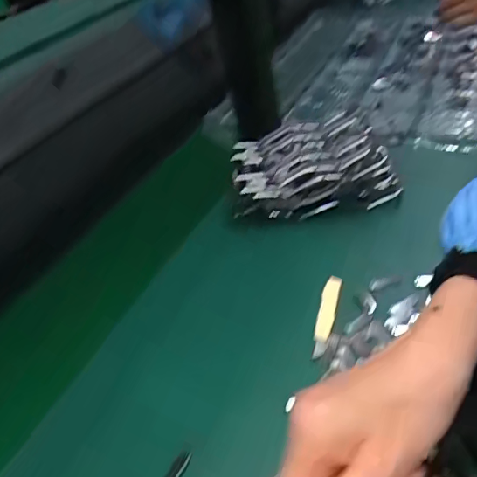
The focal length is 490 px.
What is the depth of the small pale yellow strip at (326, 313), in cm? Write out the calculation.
Endpoints: (334, 276), (320, 342)
Physical span ≈ 5.8 cm
Apparent span = √((334 - 320)² + (342 - 276)²) = 67 px
Depth = focal length × physical span / apparent span = 490 × 5.8 / 67 = 42.4 cm
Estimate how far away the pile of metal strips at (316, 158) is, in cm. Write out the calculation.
Endpoints: (232, 178), (389, 157)
Physical span ≈ 17.6 cm
Apparent span = √((389 - 232)² + (178 - 157)²) = 158 px
Depth = focal length × physical span / apparent span = 490 × 17.6 / 158 = 54.6 cm
